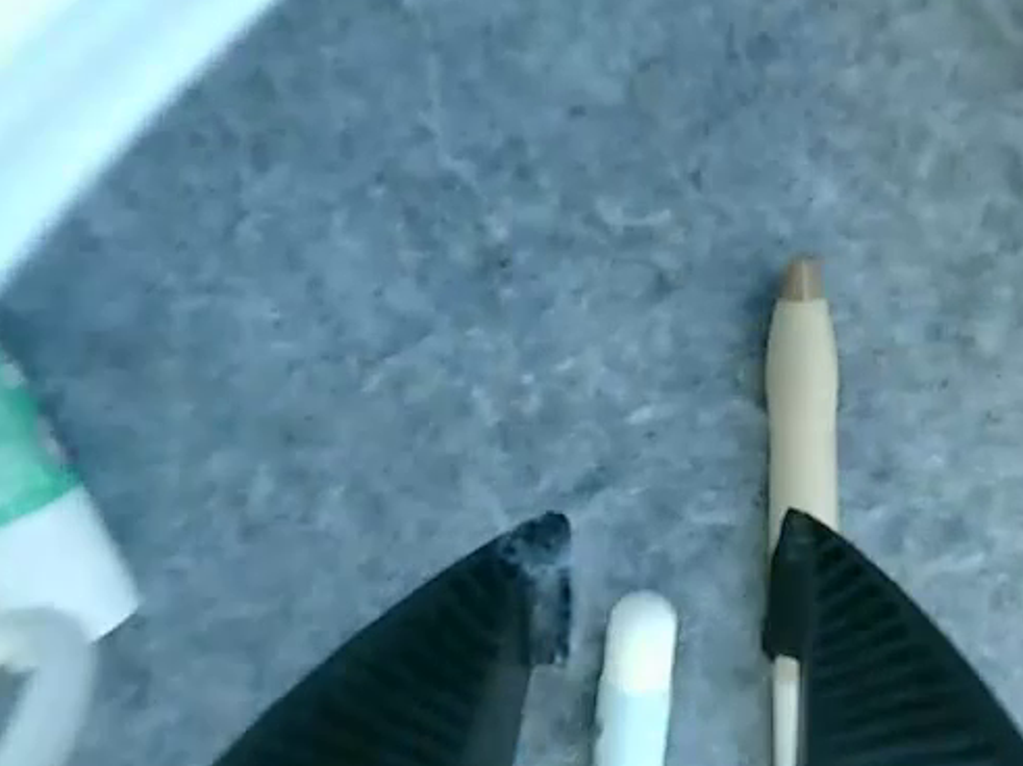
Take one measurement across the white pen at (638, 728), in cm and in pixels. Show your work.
Physical size ~ 1.2 cm
Endpoints: (596, 725), (667, 731)
Size in the image = sqrt((667 - 596)**2 + (731 - 725)**2) = 71 px
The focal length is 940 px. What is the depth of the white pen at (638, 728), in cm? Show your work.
Depth = focal length * physical size / size in the image = 940 * 1.2 / 71 = 15.9 cm
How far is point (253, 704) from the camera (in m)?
0.16
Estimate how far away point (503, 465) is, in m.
0.16
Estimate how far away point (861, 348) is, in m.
0.15
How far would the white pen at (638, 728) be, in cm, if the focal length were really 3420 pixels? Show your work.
Depth = focal length * physical size / size in the image = 3420 * 1.2 / 71 = 57.8 cm
